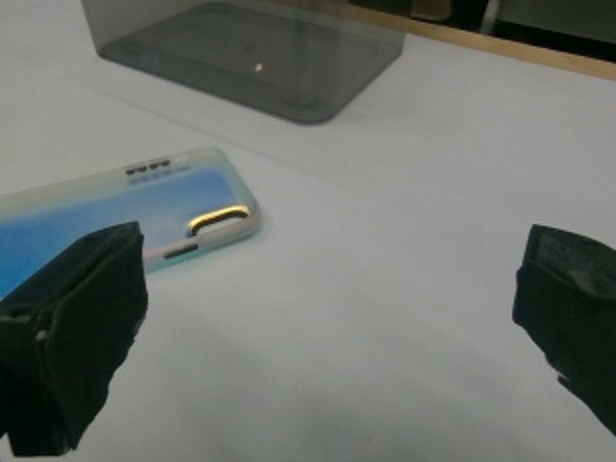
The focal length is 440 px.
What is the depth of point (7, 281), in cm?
19.3
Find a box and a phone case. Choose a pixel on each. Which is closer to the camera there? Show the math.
Box: pixel (259, 43), depth ≈ 26.9 cm
Phone case: pixel (181, 193), depth ≈ 23.8 cm
Depths: 23.8 < 26.9
Answer: phone case
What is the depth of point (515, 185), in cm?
24.5
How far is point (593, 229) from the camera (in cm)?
22.0
